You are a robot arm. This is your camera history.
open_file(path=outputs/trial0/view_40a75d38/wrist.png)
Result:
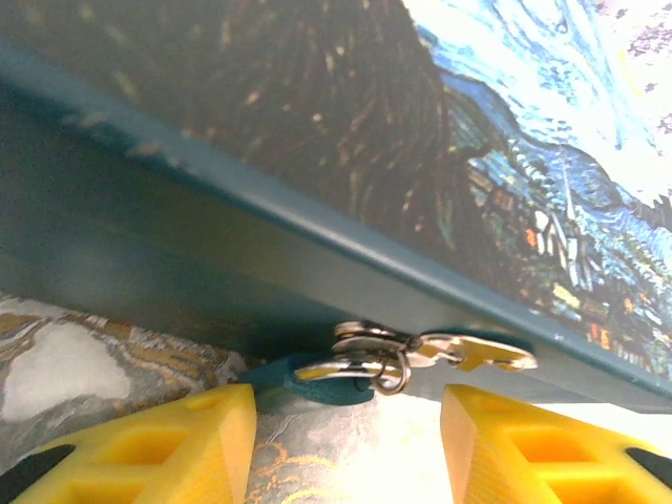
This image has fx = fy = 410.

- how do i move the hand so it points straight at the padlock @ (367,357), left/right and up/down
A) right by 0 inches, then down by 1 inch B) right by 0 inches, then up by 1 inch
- B) right by 0 inches, then up by 1 inch
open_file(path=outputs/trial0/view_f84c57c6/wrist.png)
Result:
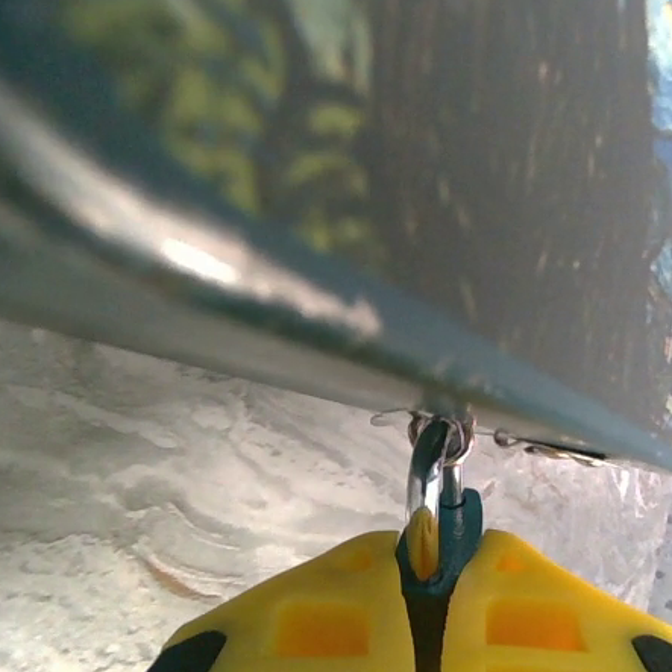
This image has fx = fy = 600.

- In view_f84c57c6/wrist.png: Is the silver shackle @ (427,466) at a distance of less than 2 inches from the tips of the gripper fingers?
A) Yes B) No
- A) Yes
